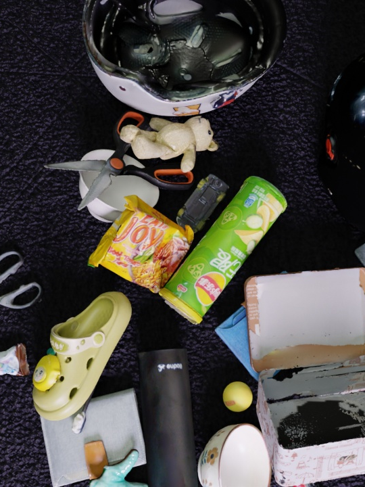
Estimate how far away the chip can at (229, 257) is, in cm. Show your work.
Edges: (273, 185), (175, 311)
Actual span across the line of sight ≈ 22.4 cm
Apparent span = √((273 - 175)² + (311 - 185)²) = 160 px
Focal length ≈ 620 px
Depth = focal length · actual span / apparent span = 620 · 22.4 / 160 = 86.8 cm
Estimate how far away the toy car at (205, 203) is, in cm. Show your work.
Edges: (217, 176), (182, 226)
Actual span across the line of sight ≈ 8.9 cm
Apparent span = √((217 - 182)² + (226 - 176)²) = 61 px
Depth = focal length · actual span / apparent span = 620 · 8.9 / 61 = 90.5 cm
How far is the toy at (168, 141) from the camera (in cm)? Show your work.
Edges: (119, 136), (213, 134)
Actual span across the line of sight ≈ 13.3 cm
Apparent span = √((213 - 119)² + (136 - 134)²) = 94 px
Depth = focal length · actual span / apparent span = 620 · 13.3 / 94 = 87.7 cm
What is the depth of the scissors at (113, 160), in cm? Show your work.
Edges: (49, 168), (136, 112)
Actual span across the line of sight ≈ 14.5 cm
Apparent span = √((136 - 49)² + (168 - 112)²) = 103 px
Depth = focal length · actual span / apparent span = 620 · 14.5 / 103 = 87.3 cm
